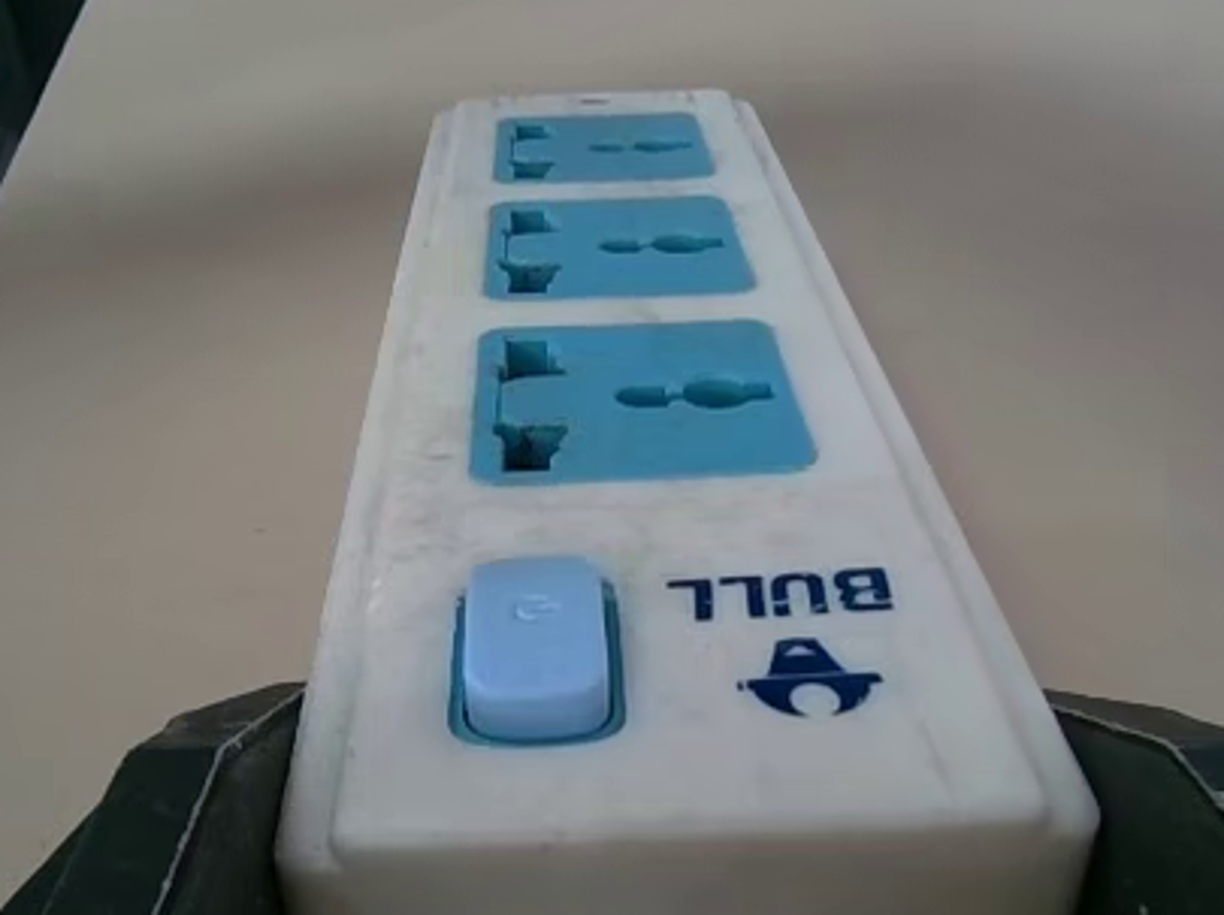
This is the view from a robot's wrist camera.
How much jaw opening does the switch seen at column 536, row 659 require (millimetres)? 11
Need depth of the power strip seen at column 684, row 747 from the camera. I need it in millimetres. 82
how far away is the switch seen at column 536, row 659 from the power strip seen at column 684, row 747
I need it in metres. 0.012
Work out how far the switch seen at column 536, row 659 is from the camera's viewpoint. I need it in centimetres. 8.6
